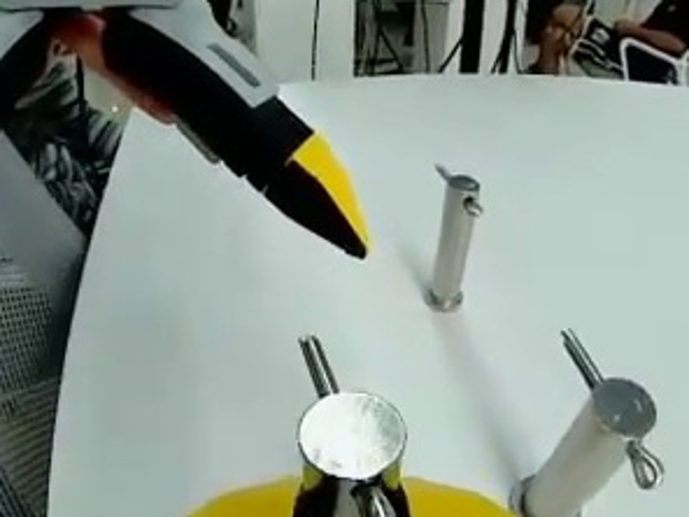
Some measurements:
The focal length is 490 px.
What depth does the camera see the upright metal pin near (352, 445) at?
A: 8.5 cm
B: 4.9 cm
A

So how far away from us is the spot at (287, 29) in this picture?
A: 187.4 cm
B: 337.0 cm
A

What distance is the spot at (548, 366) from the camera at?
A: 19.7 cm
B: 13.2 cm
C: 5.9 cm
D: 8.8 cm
A

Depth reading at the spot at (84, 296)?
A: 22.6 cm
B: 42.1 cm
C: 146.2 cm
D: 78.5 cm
A

